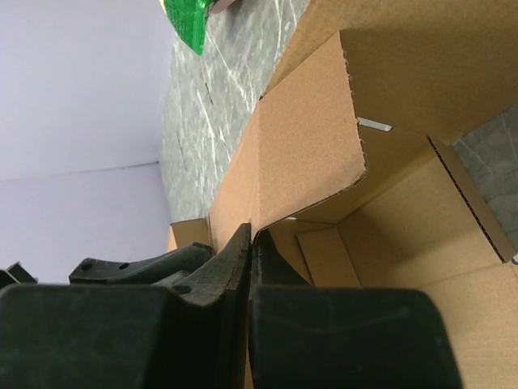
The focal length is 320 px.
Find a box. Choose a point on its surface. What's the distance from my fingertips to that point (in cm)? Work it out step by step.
Where the fingertips would meet: at (253, 232), depth ≈ 14.9 cm
Box: at (364, 206), depth ≈ 21.4 cm
Ahead = object depth − fingertip depth = 21.4 − 14.9 = 6.5 cm
Right of the fingertips ≈ 7.2 cm
Down from the fingertips ≈ -0.9 cm
Distance = √(ahead² + right² + down²) = √(6.5² + 7.2² + (-0.9)²) = 9.7 cm
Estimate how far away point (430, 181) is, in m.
0.17
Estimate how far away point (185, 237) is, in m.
0.55
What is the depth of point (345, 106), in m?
0.09
